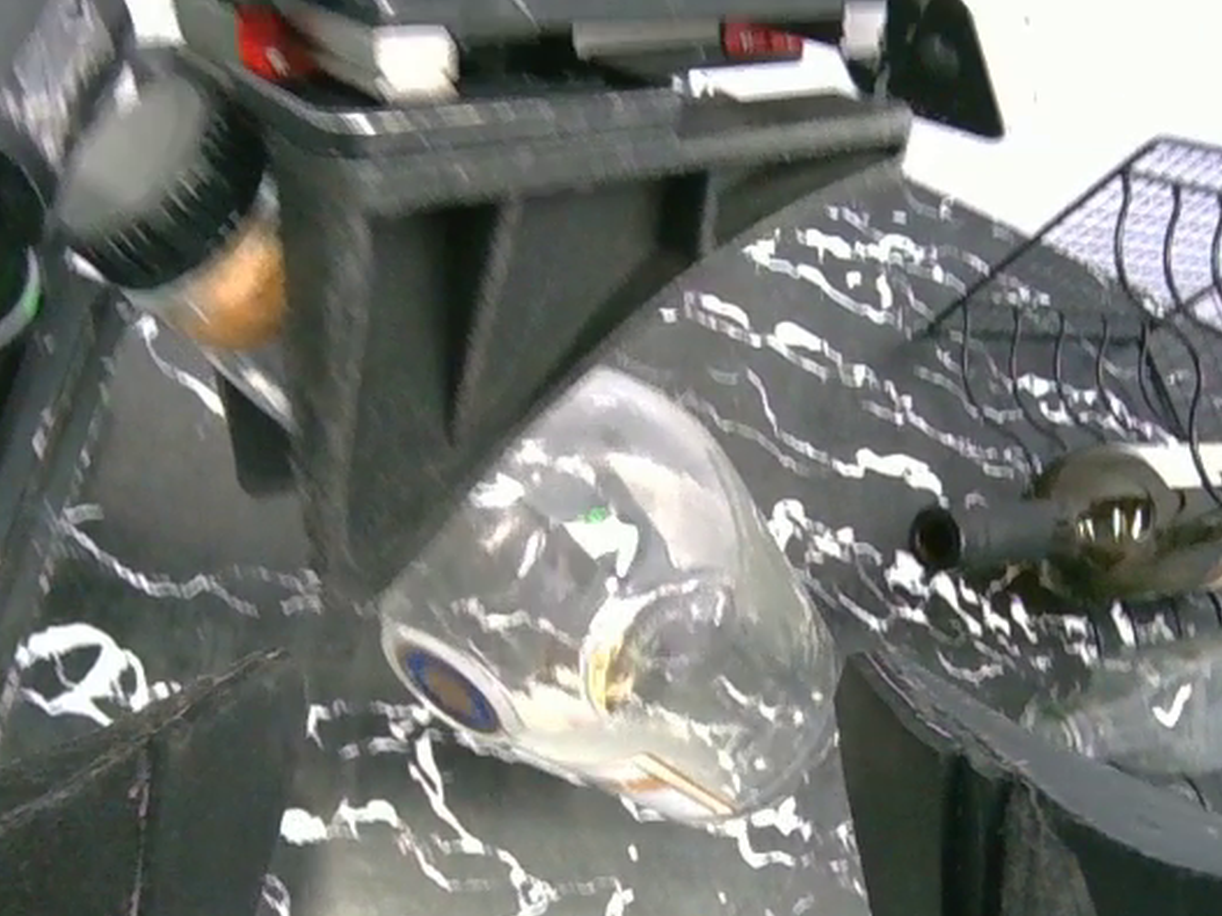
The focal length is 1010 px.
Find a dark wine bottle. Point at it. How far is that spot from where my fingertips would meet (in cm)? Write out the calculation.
Where the fingertips would meet: at (572, 672), depth ≈ 14.9 cm
Dark wine bottle: at (1146, 520), depth ≈ 45.3 cm
Forward = object depth - fingertip depth = 45.3 - 14.9 = 30.4 cm
Right of the fingertips ≈ 24.4 cm
Down from the fingertips ≈ -3.2 cm
Distance = sqrt(forward^2 + right^2 + down^2) = sqrt(30.4^2 + 24.4^2 + (-3.2)^2) = 39.1 cm
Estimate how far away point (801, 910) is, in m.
0.387
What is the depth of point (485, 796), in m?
0.347
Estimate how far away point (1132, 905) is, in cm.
6.7
